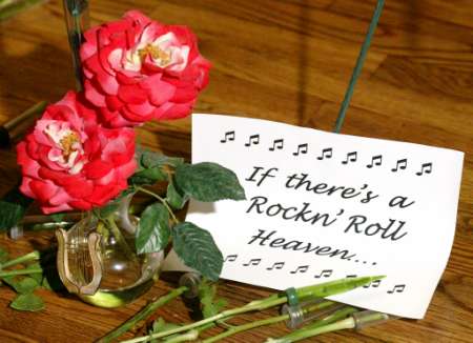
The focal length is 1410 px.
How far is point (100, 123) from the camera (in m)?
0.975
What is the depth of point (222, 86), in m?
1.390
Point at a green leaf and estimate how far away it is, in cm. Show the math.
Pixel: (208, 182)
Edges: (175, 175), (244, 190)
Apparent size = sqrt((244 - 175)^2 + (190 - 175)^2) = 71 px
Real size ≈ 5.2 cm
Distance from the camera = focal length * real size / apparent size = 1410 * 5.2 / 71 = 103.3 cm
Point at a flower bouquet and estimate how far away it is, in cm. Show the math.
Pixel: (118, 168)
Edges: (114, 305), (135, 11)
Apparent size = sqrt((135 - 114)^2 + (305 - 11)^2) = 295 px
Real size ≈ 20.3 cm
Distance from the camera = focal length * real size / apparent size = 1410 * 20.3 / 295 = 97.0 cm
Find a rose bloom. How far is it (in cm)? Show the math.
Pixel: (142, 71)
Edges: (82, 64), (207, 77)
Apparent size = sqrt((207 - 82)^2 + (77 - 64)^2) = 126 px
Real size ≈ 8.6 cm
Distance from the camera = focal length * real size / apparent size = 1410 * 8.6 / 126 = 96.2 cm
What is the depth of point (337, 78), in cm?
140.8
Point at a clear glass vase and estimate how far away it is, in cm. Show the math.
Pixel: (105, 259)
Edges: (58, 229), (148, 288)
Apparent size = sqrt((148 - 58)^2 + (288 - 229)^2) = 108 px
Real size ≈ 8.4 cm
Distance from the camera = focal length * real size / apparent size = 1410 * 8.4 / 108 = 109.7 cm
